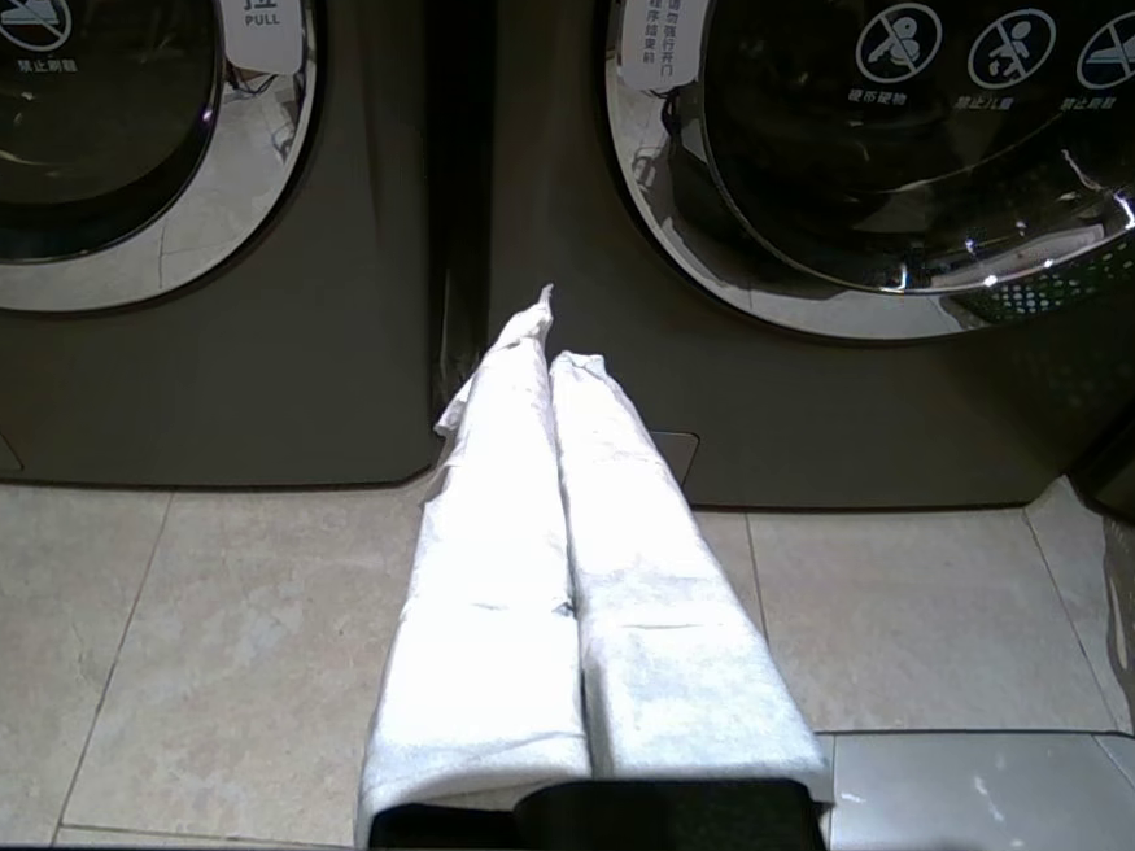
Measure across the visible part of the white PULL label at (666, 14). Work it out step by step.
Real size ≈ 5.5 cm
Edges: (623, 6), (705, 22)
Size in the image = √((705 − 623)² + (22 − 6)²) = 84 px
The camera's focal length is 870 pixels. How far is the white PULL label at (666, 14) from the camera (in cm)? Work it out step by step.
Distance from the camera = focal length × real size / size in the image = 870 × 5.5 / 84 = 57.0 cm
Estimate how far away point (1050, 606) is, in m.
0.928
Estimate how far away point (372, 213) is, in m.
0.716
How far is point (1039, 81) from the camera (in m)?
0.597
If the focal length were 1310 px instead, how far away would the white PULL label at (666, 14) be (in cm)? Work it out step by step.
Distance from the camera = focal length × real size / size in the image = 1310 × 5.5 / 84 = 85.8 cm
